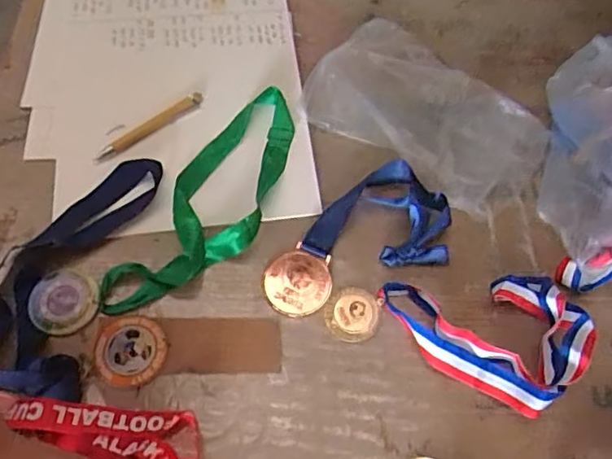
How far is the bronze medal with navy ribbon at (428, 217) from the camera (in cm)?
53.1
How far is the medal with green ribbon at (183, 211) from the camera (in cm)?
54.5
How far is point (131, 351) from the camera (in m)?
0.491
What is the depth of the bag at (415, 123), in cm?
60.5
